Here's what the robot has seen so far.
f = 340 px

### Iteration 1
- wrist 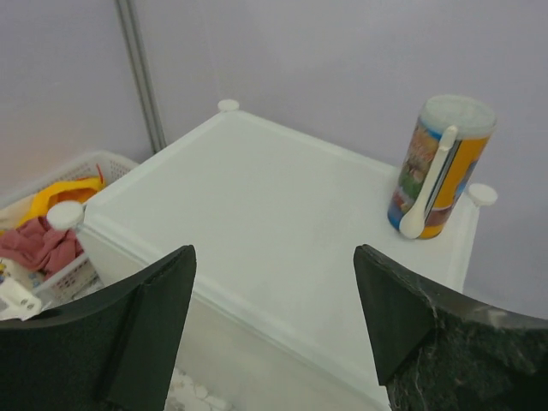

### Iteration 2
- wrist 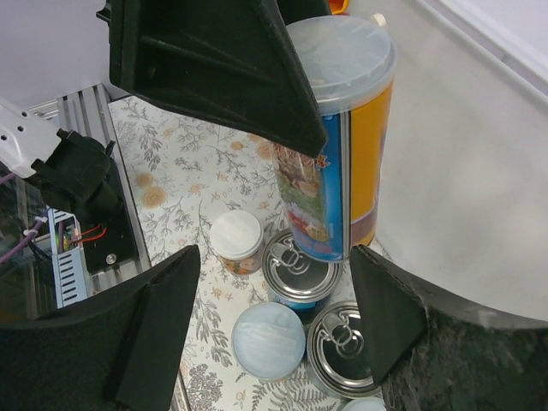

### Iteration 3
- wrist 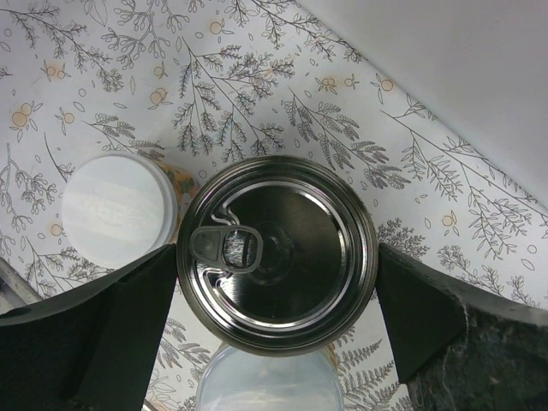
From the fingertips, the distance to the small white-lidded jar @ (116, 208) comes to 0.10 m.
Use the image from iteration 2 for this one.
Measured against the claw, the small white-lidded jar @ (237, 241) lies left.
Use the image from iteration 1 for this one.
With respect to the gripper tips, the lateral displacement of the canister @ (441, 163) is 0.15 m to the right.
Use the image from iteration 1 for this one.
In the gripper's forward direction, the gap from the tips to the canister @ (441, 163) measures 0.14 m.
